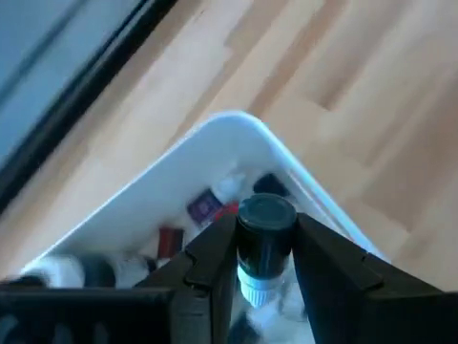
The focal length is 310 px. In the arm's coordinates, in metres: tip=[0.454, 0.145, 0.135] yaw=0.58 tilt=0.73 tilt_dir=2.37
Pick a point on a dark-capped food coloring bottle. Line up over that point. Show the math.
Dark-capped food coloring bottle: at (262, 240)
Going straight down, the gripper lands at: (269, 229)
Offset right in the picture: about -0.001 m
Offset up in the picture: about -0.007 m
Picture right, in the arm's axes = (cos(yaw), sin(yaw)) = (cos(0.58), sin(0.58)) = (0.836, 0.548)
Picture up, in the arm's axes = (-sin(yaw), cos(yaw)) = (-0.548, 0.836)
Move = offset right * picture right + offset up * picture up = -0.001 * (0.836, 0.548) + (-0.007) * (-0.548, 0.836) = (0.003, -0.006) m
Goal = tip + move = (0.454, 0.145) + (0.003, -0.006) = (0.457, 0.139) m
Distance to move = sqrt(0.003^2 + (-0.006)^2) = 0.007 m
Already lined up (within 0.02 m)? 0.007 < 0.02, so yes
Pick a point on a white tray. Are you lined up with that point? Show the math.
White tray: at (220, 135)
Going straight down, the gripper lands at: (269, 229)
Offset right in the picture: about -0.029 m
Offset up in the picture: about 0.061 m
Picture right, in the arm's axes = (cos(yaw), sin(yaw)) = (cos(0.58), sin(0.58)) = (0.836, 0.548)
Picture up, in the arm's axes = (-sin(yaw), cos(yaw)) = (-0.548, 0.836)
Move = offset right * picture right + offset up * picture up = -0.029 * (0.836, 0.548) + 0.061 * (-0.548, 0.836) = (-0.058, 0.035) m
Goal = tip + move = (0.454, 0.145) + (-0.058, 0.035) = (0.396, 0.180) m
Distance to move = sqrt((-0.058)^2 + 0.035^2) = 0.068 m
Lined up (within 0.02 m)? 0.068 >= 0.02, so no
